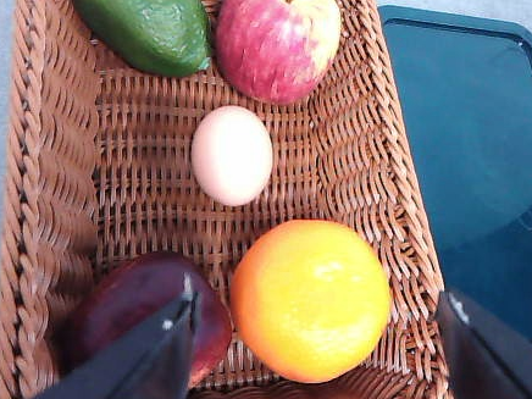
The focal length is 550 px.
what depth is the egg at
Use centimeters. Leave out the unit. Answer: 28.6
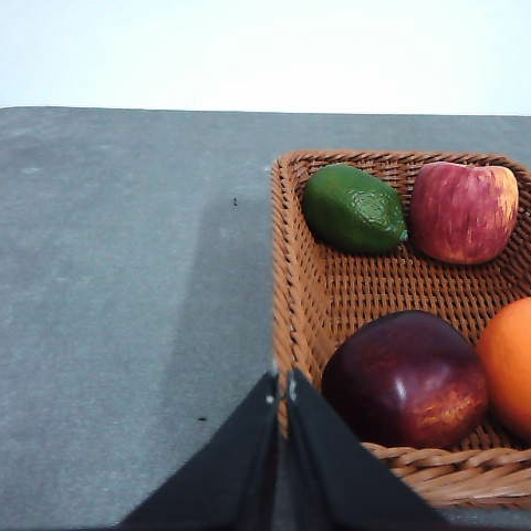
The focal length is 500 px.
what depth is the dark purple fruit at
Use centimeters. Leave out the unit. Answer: 19.5
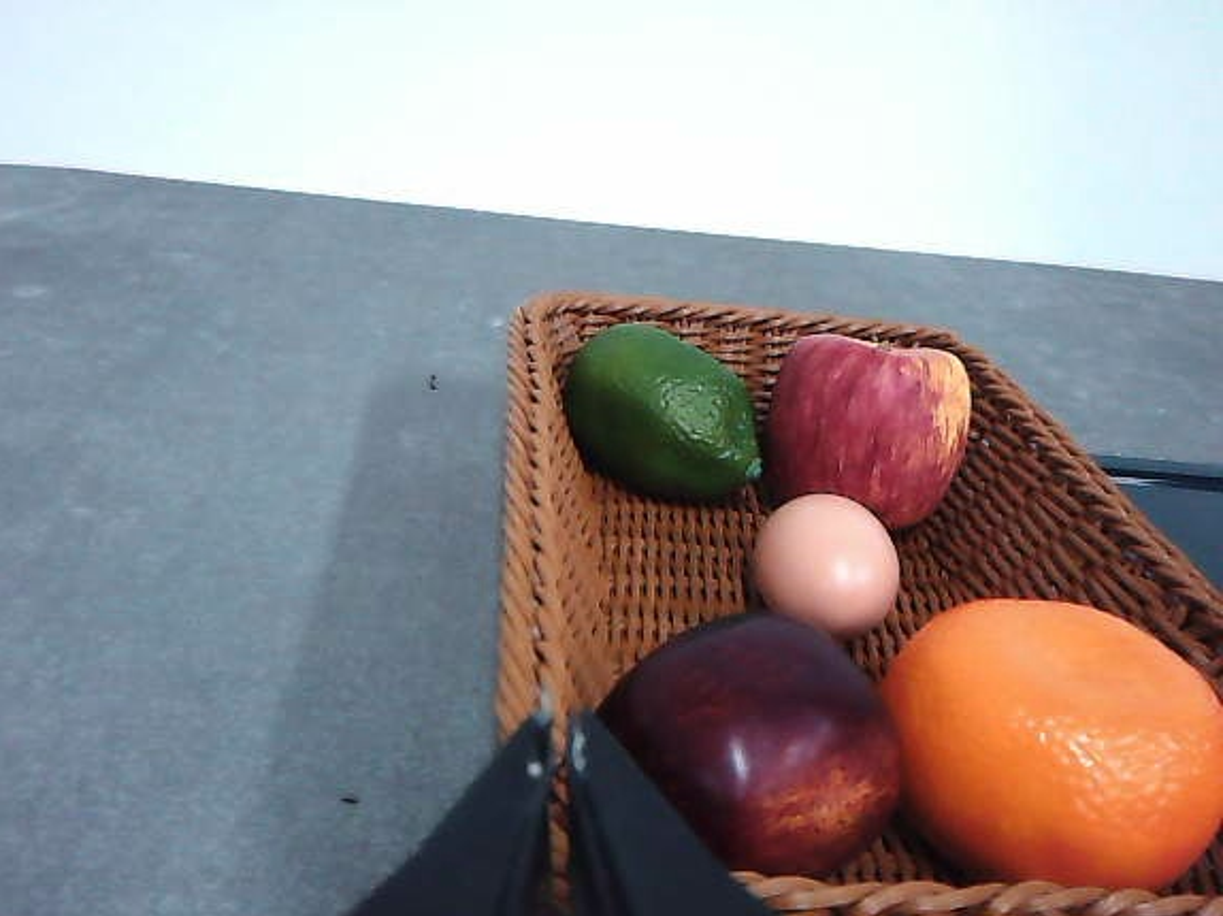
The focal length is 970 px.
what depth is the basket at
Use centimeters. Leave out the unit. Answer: 26.0
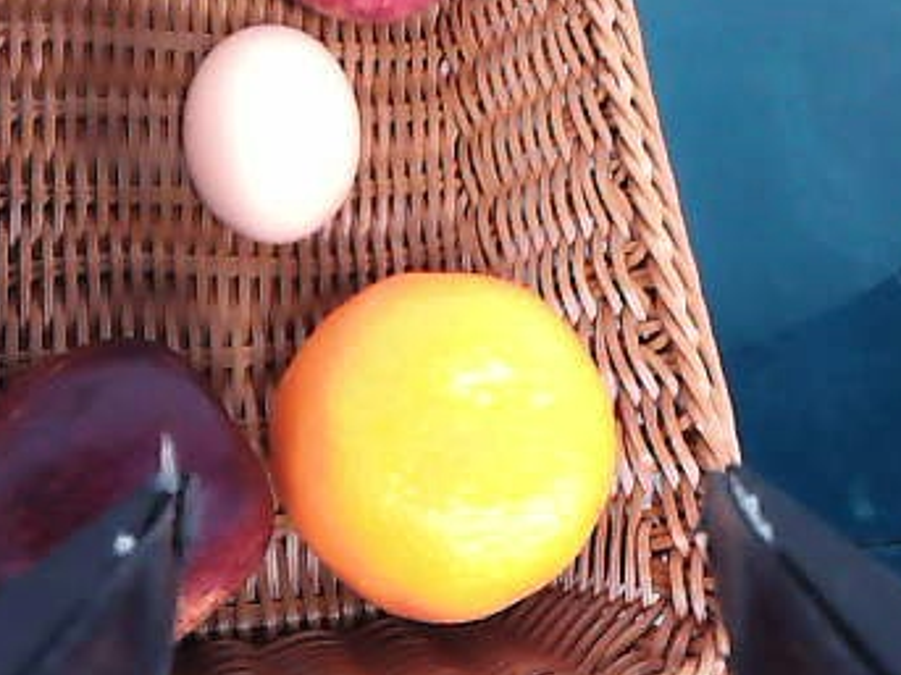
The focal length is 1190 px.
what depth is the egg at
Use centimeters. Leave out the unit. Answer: 28.2
